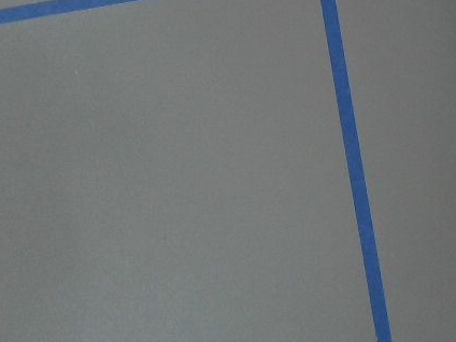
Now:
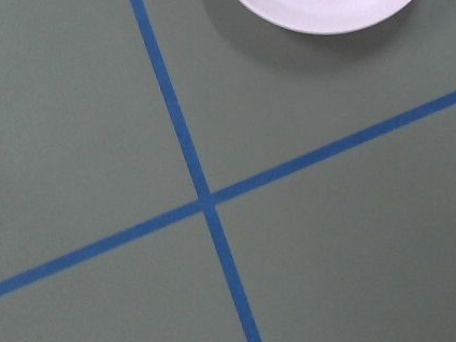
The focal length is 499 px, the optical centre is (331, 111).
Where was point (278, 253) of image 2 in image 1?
[389, 37]
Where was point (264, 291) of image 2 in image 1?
[365, 74]
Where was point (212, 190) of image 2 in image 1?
out of view
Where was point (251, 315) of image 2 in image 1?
[346, 95]
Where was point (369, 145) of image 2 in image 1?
out of view
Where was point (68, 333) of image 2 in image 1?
[149, 66]
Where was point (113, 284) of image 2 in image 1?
[204, 26]
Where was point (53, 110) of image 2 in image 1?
out of view
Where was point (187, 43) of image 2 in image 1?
out of view
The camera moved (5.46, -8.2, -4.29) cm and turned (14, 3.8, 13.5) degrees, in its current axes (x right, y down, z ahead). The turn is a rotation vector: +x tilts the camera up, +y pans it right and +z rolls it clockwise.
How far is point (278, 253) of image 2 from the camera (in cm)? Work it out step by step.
Match in image 1: (389, 37)
Lens distortion: small
With the camera's turn undone = (389, 37) rotated by (-14, -3.8, -13.5) degrees = (351, 151)
Parallax in y = 151 - 253 = -102 px
Pixels from centre = 151 - 111 = 40 px
Depth = (focal length * move down - pixels from centre * move ahead) / parallax = (499 * (-8.2) - 40 * (-4.29)) / (-102) = (-4091.8 - (-171.6)) / (-102) = -3920.2 / (-102) = 38.4 cm
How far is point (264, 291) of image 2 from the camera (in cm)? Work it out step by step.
Match in image 1: (365, 74)
Lens distortion: small
With the camera's turn undone = (365, 74) rotated by (-14, -3.8, -13.5) degrees = (337, 193)
Parallax in y = 193 - 291 = -98 px
Pixels from centre = 193 - 111 = 82 px
Depth = (focal length * move down - pixels from centre * move ahead) / parallax = (499 * (-8.2) - 82 * (-4.29)) / (-98) = (-4091.8 - (-351.78)) / (-98) = -3740.02 / (-98) = 38.2 cm
